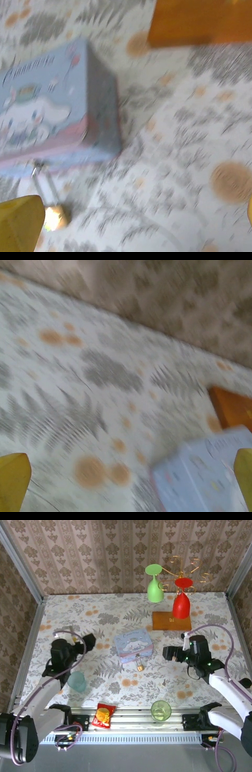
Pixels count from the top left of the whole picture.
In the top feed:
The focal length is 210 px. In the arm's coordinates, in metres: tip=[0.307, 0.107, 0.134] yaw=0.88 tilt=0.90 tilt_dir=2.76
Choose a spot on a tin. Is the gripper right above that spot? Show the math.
Tin: at (37, 110)
Spot straight below the gripper: (191, 208)
Gap right in the image: about -0.138 m
Gap up in the image: about 0.098 m
Image right, in the arm's axes = (cos(yaw), sin(yaw)) = (cos(0.88), sin(0.88)) = (0.637, 0.771)
Image up, in the arm's axes = (-sin(yaw), cos(yaw)) = (-0.771, 0.637)
Move = gap right * image right + gap up * image up = -0.138 * (0.637, 0.771) + 0.098 * (-0.771, 0.637) = (-0.163, -0.044) m
Target = tip + move = (0.307, 0.107) + (-0.163, -0.044) = (0.144, 0.063) m
Distance to move = sqrt((-0.163)^2 + (-0.044)^2) = 0.169 m
Lined up (within 0.02 m)? 0.169 >= 0.02, so no
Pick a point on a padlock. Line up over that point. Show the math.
Padlock: at (53, 216)
Spot straight below the gripper: (191, 208)
Gap right in the image: about -0.154 m
Gap up in the image: about -0.005 m
Image right, in the arm's axes = (cos(yaw), sin(yaw)) = (cos(0.88), sin(0.88)) = (0.637, 0.771)
Image up, in the arm's axes = (-sin(yaw), cos(yaw)) = (-0.771, 0.637)
Move = gap right * image right + gap up * image up = -0.154 * (0.637, 0.771) + (-0.005) * (-0.771, 0.637) = (-0.094, -0.122) m
Target = tip + move = (0.307, 0.107) + (-0.094, -0.122) = (0.213, -0.015) m
Distance to move = sqrt((-0.094)^2 + (-0.122)^2) = 0.154 m
Lined up to begin with (within 0.02 m)? 0.154 >= 0.02, so no
